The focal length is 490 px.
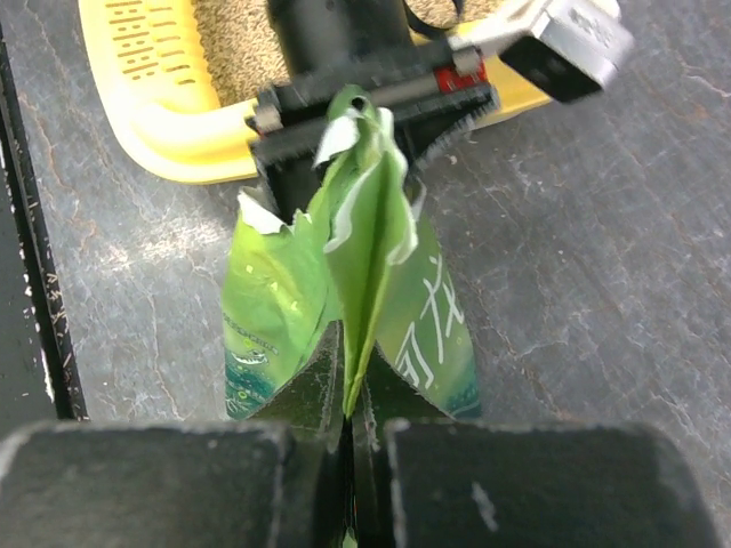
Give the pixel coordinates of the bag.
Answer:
(273, 308)

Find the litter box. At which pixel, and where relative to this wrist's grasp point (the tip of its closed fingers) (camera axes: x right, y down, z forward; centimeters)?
[158, 109], offset (-13.3, -12.8, 17.4)

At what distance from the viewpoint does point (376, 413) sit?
0.081 m

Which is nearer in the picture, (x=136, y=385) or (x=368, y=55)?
(x=368, y=55)

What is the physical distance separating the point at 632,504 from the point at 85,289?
456 mm

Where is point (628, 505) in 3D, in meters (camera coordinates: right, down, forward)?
(0.017, 0.015, 0.031)

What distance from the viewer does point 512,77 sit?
323mm

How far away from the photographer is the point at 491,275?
1.337ft

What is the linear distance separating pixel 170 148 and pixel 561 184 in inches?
12.18

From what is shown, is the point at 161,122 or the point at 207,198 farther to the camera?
the point at 207,198

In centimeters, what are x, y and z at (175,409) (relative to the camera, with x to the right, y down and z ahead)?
(-15.5, 11.0, 39.5)

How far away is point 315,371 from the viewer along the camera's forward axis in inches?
4.04

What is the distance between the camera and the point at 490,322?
40.2 cm

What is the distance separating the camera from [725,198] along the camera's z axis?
41.5 centimetres

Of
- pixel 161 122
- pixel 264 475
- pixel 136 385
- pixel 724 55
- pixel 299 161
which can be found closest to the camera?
pixel 264 475

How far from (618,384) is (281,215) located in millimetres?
326

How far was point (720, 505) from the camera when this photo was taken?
38.2cm

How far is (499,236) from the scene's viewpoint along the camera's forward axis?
0.412 meters

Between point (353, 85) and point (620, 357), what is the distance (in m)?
0.329
